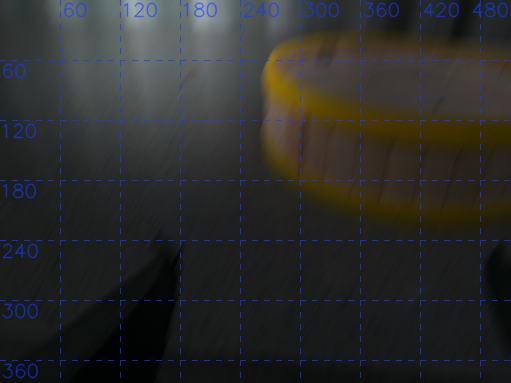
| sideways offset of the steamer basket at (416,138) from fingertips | 5.3 cm right |
